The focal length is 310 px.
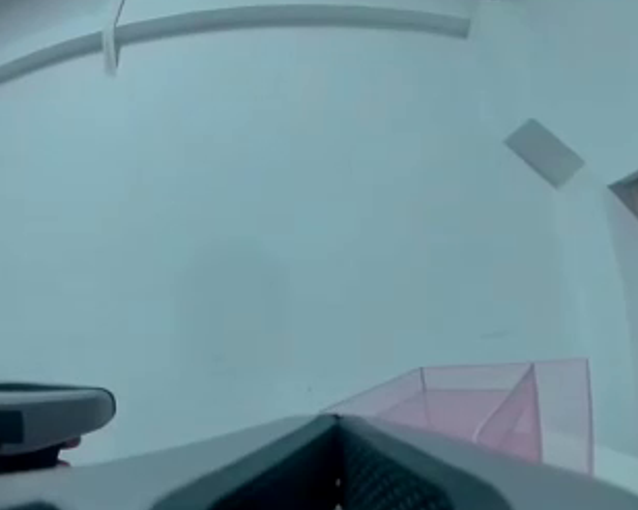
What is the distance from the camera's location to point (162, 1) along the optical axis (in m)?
0.848

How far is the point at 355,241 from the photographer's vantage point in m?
0.757

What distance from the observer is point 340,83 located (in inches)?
34.11

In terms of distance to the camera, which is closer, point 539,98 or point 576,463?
point 576,463

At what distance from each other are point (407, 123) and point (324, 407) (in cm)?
78.6

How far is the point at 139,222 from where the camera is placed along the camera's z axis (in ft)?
2.437

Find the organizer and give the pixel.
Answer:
(496, 405)

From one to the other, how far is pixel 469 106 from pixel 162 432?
4.053ft

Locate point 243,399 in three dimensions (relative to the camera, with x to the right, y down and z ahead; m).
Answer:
(-0.174, 0.321, 0.660)

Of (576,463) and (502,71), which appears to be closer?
(576,463)

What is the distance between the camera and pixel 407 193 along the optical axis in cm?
79.2

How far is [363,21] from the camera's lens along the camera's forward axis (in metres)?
0.924

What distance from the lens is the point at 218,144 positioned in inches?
31.56

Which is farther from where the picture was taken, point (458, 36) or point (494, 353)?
point (458, 36)

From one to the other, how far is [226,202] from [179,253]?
170 mm

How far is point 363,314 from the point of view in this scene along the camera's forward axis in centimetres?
71.7

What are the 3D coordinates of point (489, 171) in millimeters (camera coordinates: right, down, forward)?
(496, -251, 823)

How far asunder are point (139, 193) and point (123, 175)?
83 mm
